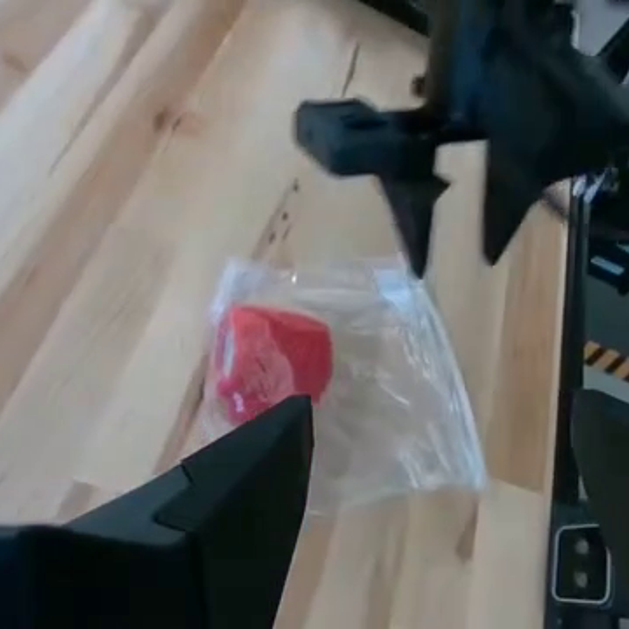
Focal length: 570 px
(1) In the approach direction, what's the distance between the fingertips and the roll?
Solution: approx. 191 millimeters
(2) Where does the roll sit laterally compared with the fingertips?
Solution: left: 72 millimeters
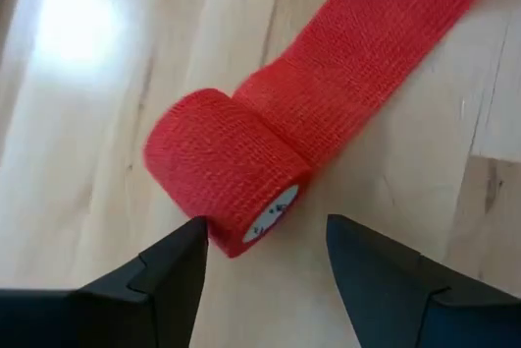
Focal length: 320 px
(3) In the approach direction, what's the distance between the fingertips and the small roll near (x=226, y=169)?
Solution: approx. 8 millimeters
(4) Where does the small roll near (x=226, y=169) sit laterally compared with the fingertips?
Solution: left: 13 millimeters
